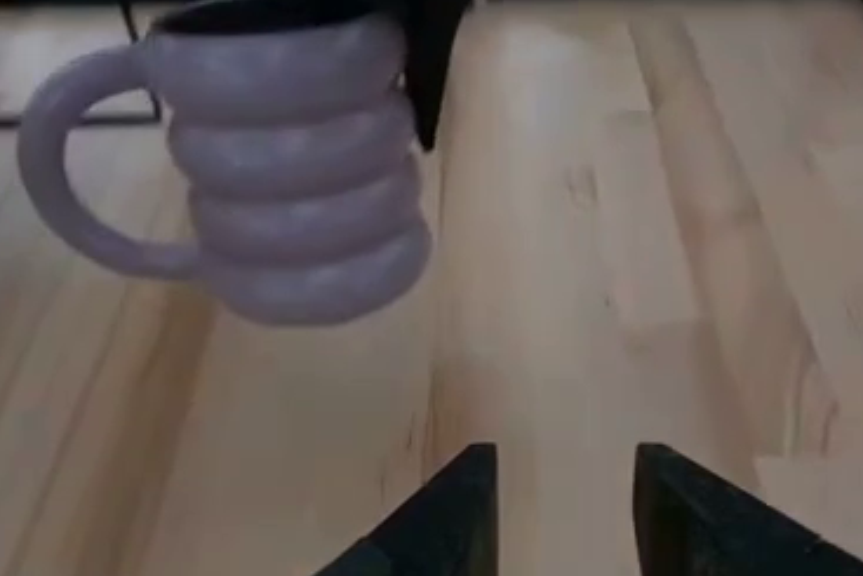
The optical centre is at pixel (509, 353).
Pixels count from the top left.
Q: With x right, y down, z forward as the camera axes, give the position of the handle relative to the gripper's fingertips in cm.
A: -12.6, -9.9, 10.7
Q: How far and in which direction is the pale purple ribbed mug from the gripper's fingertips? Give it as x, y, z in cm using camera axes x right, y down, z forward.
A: -7.9, -10.0, 11.1
